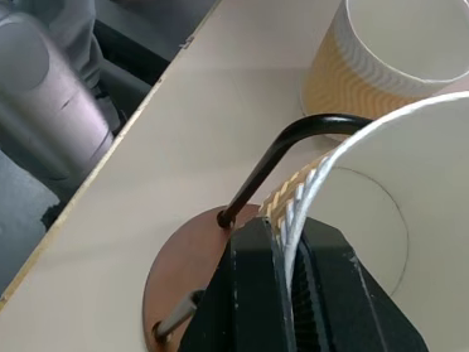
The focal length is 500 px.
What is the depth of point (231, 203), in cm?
23.0
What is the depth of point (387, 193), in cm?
14.1
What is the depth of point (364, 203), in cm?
14.3
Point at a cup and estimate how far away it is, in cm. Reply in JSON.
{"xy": [402, 37], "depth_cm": 27.7}
